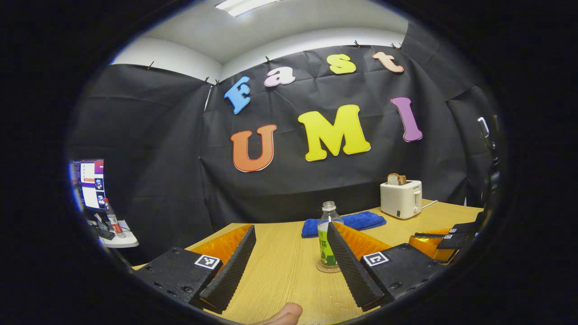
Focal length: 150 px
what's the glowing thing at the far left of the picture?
a screen

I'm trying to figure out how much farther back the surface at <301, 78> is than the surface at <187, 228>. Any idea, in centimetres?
The gap is 16.2 centimetres.

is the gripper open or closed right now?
it's open

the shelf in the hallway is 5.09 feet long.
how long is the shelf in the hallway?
the hallway shelf is 5.09 feet long.

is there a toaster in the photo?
yes, there is

